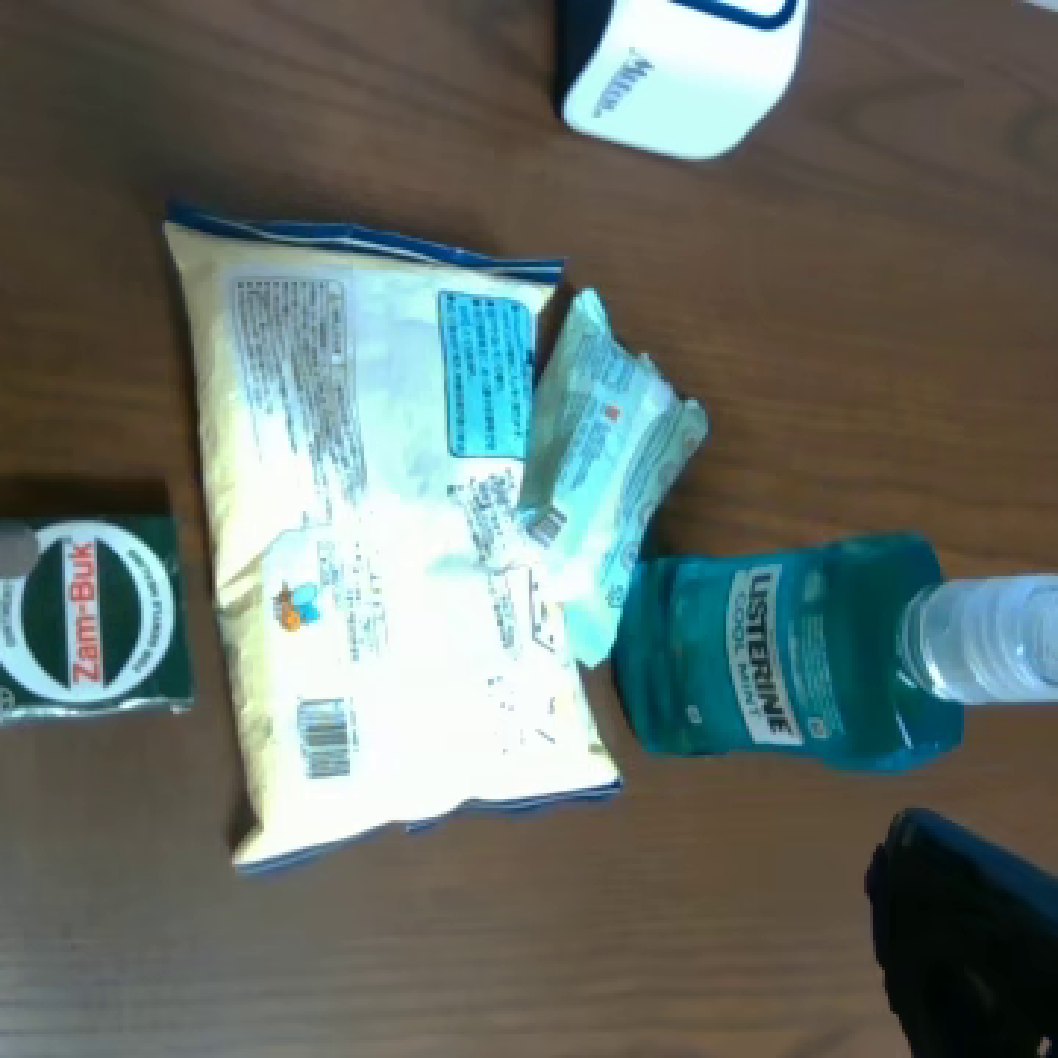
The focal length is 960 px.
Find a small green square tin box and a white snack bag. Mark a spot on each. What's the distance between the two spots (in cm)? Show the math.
Small green square tin box: at (77, 574), depth ≈ 29.2 cm
White snack bag: at (362, 327), depth ≈ 29.5 cm
Offset in the image plane ≈ 11.6 cm
Depth offset = 29.5 − 29.2 = 0.3 cm
Distance = √(offset in the image plane² + depth offset²) = √(11.6² + 0.3²) = 11.6 cm
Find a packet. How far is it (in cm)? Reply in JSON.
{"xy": [618, 430], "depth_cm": 36.0}
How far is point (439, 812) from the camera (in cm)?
31.5
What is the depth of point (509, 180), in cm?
40.1
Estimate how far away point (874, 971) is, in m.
0.402
